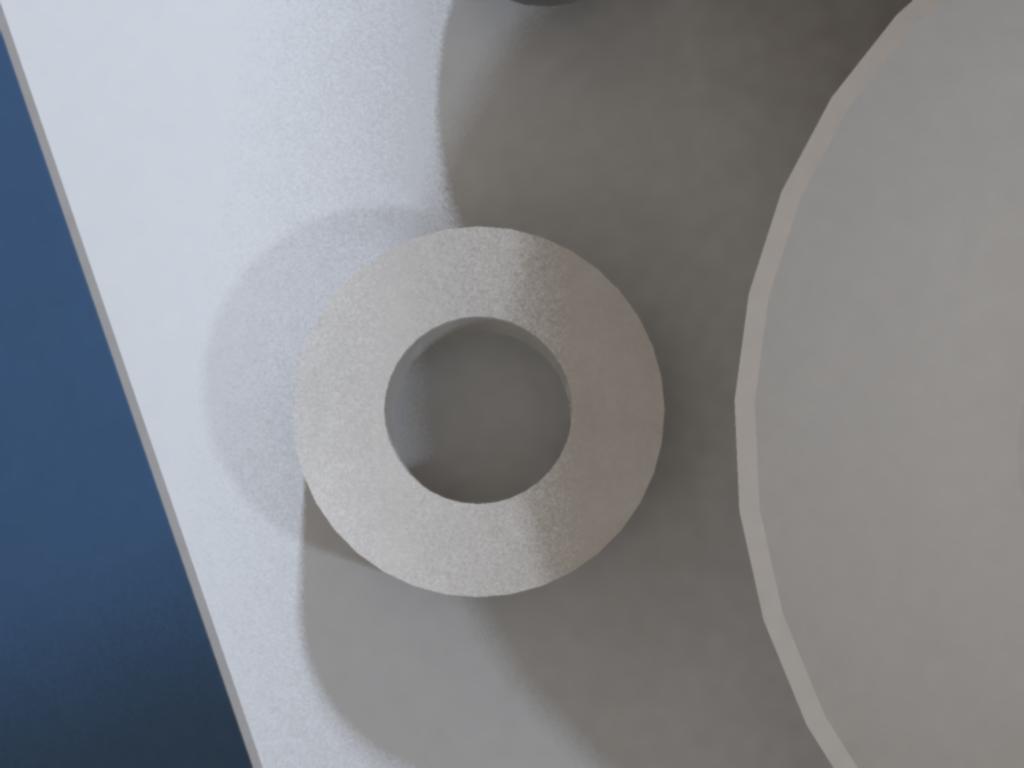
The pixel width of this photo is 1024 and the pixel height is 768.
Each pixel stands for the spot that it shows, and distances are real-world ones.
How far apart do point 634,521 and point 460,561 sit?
0.120 feet

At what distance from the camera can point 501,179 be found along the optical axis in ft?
1.072

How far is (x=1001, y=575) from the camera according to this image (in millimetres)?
312

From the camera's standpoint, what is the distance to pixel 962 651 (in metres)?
0.303

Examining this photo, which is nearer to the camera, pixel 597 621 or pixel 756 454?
pixel 756 454

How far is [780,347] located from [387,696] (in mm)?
97

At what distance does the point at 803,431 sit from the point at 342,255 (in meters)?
0.092

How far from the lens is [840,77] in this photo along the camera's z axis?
0.328m

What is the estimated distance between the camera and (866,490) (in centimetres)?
30.0

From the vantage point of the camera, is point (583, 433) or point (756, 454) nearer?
point (756, 454)

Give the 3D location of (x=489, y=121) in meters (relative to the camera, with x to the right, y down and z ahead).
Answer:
(-0.004, -0.048, 0.328)

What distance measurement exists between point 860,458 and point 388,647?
0.293ft

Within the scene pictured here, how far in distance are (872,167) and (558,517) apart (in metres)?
0.077

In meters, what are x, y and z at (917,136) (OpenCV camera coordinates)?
(0.067, -0.041, 0.294)

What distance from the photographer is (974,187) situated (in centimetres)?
30.7

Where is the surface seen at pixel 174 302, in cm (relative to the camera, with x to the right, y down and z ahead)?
(-6.2, -1.5, 32.6)

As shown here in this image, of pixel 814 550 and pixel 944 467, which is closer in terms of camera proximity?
pixel 814 550

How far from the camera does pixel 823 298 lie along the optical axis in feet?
0.951

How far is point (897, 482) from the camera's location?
30.6 centimetres

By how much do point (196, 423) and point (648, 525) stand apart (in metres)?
0.084

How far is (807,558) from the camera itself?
282mm
